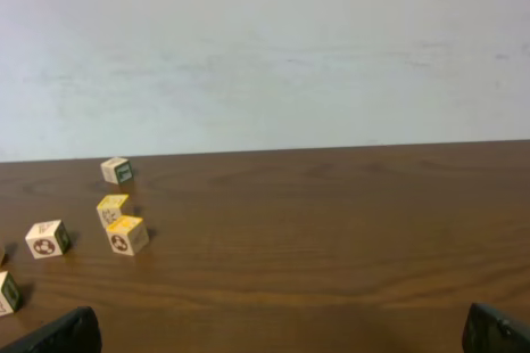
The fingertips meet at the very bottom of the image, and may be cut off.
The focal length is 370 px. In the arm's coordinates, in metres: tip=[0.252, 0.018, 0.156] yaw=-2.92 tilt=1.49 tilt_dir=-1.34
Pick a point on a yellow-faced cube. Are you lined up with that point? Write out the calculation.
Yellow-faced cube: pixel (126, 231)
Where the gripper would land if lowered vertically: below the image
Gap right in the image ≈ -0.172 m
Gap up in the image ≈ 0.257 m
Image right, in the arm's axes = (cos(yaw), sin(yaw)) = (cos(-2.92), sin(-2.92)) = (-0.976, -0.220)
Image up, in the arm's axes = (-sin(yaw), cos(yaw)) = (0.220, -0.976)
Move = gap right × image right + gap up × image up = -0.172 × (-0.976, -0.220) + 0.257 × (0.220, -0.976) = (0.224, -0.213) m
Target = tip + move = (0.252, 0.018) + (0.224, -0.213) = (0.476, -0.195) m
Distance to move = √(0.224² + (-0.213)²) = 0.309 m
Lined up (within 0.02 m)? 0.309 ≥ 0.02, so no
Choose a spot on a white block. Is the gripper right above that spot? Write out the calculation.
White block: pixel (48, 239)
Where the gripper would land if lowered vertically: below the image
Gap right in the image ≈ -0.257 m
Gap up in the image ≈ 0.253 m
Image right, in the arm's axes = (cos(yaw), sin(yaw)) = (cos(-2.92), sin(-2.92)) = (-0.976, -0.220)
Image up, in the arm's axes = (-sin(yaw), cos(yaw)) = (0.220, -0.976)
Move = gap right × image right + gap up × image up = -0.257 × (-0.976, -0.220) + 0.253 × (0.220, -0.976) = (0.306, -0.190) m
Target = tip + move = (0.252, 0.018) + (0.306, -0.190) = (0.558, -0.172) m
Distance to move = √(0.306² + (-0.190)²) = 0.360 m
Lined up (within 0.02 m)? 0.360 ≥ 0.02, so no
